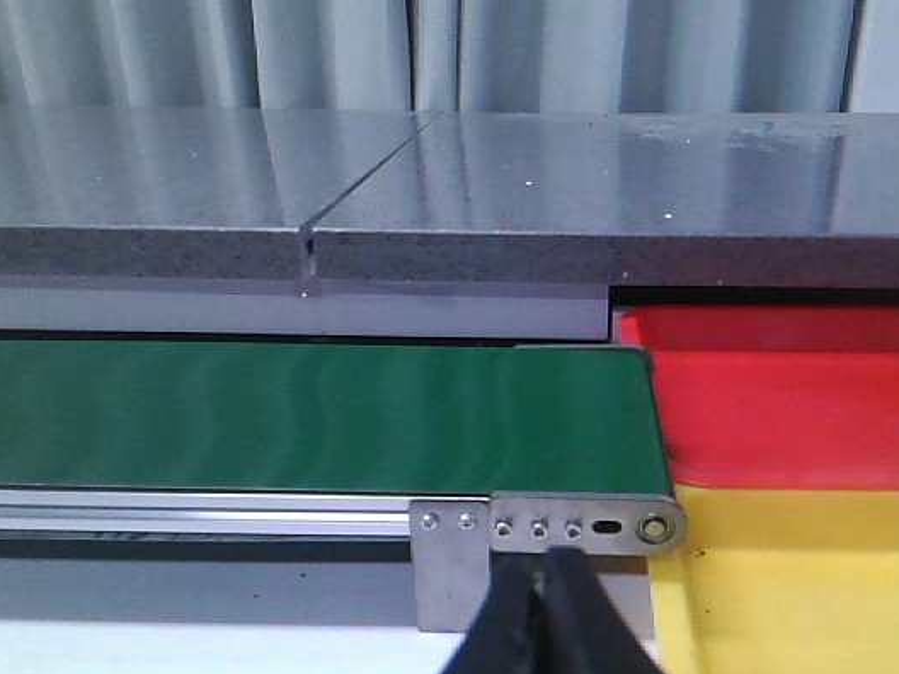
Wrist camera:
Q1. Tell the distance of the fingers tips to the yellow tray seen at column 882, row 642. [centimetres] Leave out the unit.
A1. 29.1

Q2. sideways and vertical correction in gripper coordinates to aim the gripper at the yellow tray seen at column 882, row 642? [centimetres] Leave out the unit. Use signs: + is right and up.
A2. [14.3, -15.5]

